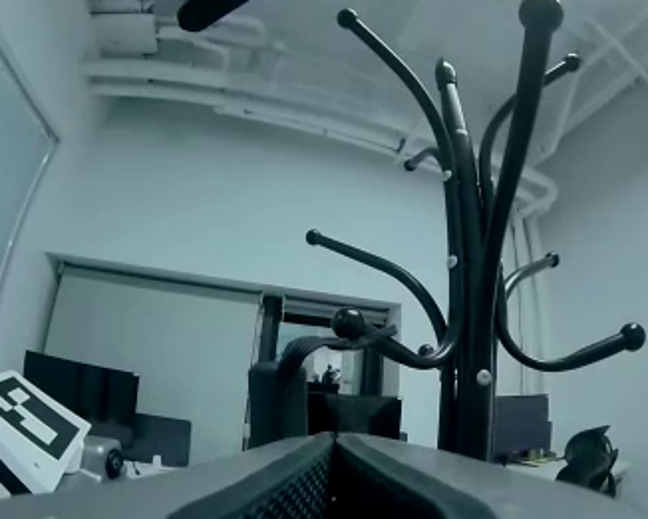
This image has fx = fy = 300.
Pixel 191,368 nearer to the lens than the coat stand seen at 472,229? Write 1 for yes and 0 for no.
0
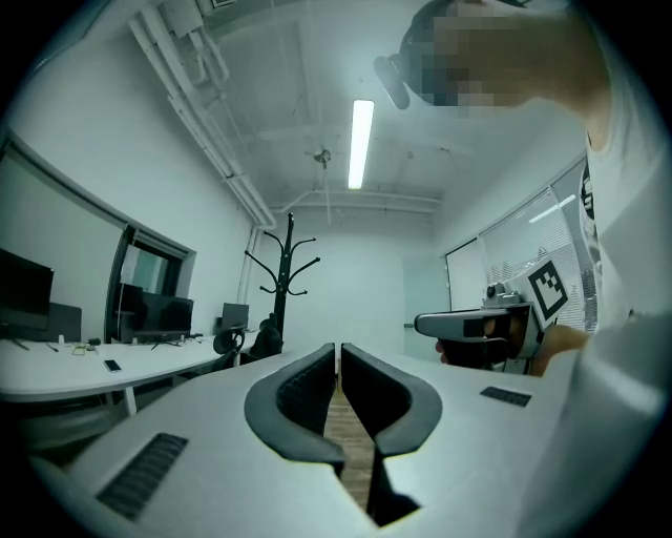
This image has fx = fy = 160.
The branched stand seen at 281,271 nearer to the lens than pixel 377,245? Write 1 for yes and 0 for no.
1
